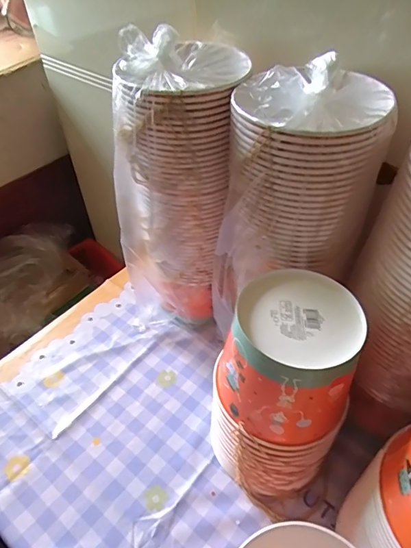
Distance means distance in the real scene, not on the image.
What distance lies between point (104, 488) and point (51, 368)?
233mm

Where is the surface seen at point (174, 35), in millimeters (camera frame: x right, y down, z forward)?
(-37, -284, 482)

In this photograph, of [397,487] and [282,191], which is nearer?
[397,487]

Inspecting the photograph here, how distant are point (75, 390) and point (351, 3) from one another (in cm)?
77.6

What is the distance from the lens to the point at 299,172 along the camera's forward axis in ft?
1.348

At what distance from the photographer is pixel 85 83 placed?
1.097 meters

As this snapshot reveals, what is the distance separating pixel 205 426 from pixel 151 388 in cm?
11.2

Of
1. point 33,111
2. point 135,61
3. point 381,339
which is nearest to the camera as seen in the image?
point 381,339

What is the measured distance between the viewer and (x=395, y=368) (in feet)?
1.506

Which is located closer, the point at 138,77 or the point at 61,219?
the point at 138,77

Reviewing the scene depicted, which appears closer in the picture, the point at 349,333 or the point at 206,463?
the point at 349,333

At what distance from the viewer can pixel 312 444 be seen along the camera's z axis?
0.467m

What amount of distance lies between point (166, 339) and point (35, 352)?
23.7cm

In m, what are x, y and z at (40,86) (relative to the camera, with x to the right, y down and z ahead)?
(-0.429, -0.486, 1.053)

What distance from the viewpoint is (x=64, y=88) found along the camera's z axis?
3.585 ft

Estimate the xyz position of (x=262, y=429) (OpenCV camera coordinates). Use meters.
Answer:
(0.062, 0.170, 0.444)

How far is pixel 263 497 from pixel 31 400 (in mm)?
391

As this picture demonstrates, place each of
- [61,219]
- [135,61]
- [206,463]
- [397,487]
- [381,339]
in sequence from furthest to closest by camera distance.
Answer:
[61,219] > [206,463] > [135,61] > [381,339] > [397,487]

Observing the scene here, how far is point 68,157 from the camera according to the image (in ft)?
4.200

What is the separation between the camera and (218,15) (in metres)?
0.641

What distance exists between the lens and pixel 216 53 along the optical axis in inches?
21.75

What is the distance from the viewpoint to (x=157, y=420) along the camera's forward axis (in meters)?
0.643

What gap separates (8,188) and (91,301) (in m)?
0.524
